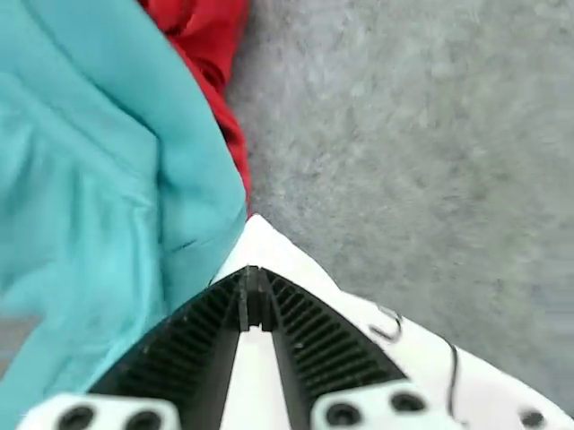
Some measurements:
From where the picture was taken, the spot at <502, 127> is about 16.8cm away.
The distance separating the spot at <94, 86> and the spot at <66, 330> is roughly 7.2cm.
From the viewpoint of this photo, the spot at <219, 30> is 12.9cm away.
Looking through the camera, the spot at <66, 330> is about 12.3cm away.
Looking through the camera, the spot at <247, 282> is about 11.9cm away.
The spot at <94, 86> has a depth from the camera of 11.3cm.
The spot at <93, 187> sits 11.9cm from the camera.
